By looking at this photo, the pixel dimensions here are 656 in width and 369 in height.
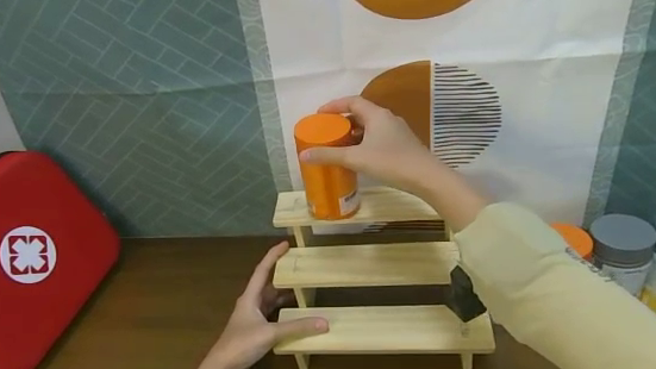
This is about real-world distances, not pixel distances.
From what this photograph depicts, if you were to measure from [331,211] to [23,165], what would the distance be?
35.7cm

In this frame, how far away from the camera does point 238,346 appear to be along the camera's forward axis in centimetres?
50.3

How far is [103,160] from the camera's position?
25.42 inches

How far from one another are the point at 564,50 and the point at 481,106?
0.09m

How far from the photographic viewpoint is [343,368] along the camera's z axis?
543 millimetres

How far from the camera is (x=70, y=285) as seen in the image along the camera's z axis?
62.0cm

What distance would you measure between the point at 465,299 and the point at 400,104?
0.26 m

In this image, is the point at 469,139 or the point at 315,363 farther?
the point at 469,139

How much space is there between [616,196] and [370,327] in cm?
32.6

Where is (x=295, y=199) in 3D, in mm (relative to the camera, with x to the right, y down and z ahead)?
(-35, 18, 592)

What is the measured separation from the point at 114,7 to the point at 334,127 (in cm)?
23.5

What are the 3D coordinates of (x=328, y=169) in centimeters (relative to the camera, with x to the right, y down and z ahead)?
(0.0, -1.4, 49.8)

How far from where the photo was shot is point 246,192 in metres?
0.66

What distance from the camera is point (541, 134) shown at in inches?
23.51

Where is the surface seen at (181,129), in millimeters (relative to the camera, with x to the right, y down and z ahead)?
(-158, -65, 598)

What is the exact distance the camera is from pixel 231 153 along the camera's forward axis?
2.028 ft

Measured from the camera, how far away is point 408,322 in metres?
0.53

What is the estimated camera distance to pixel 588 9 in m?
0.52

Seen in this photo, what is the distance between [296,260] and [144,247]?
286 millimetres
